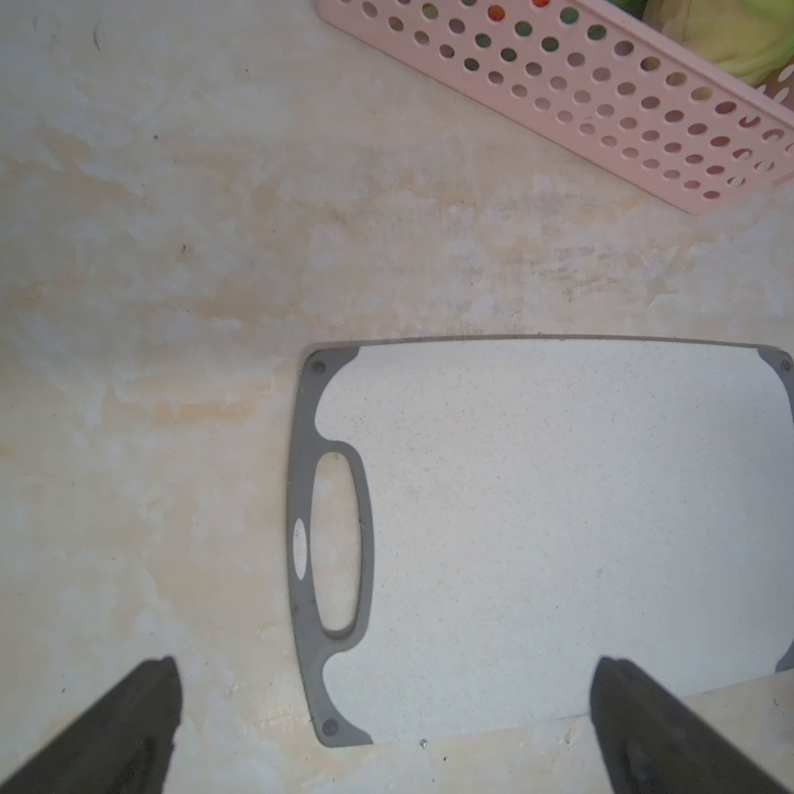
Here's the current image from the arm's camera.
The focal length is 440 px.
lateral correction for the pale grey-white plastic cutting board at (584, 481) ... 5.1 inches to the right.
lateral correction for the pink basket at (571, 67) ... 3.9 inches to the right.
lateral correction for the oval cutout at (333, 522) ... 0.7 inches to the left.
distance from camera to the pink basket at (571, 67) ... 8.5 inches.
tool-frame up/down offset to the pink basket at (571, 67) ... 5.1 inches up.
gripper advance to level with the oval cutout at (333, 522) ... 4.8 inches.
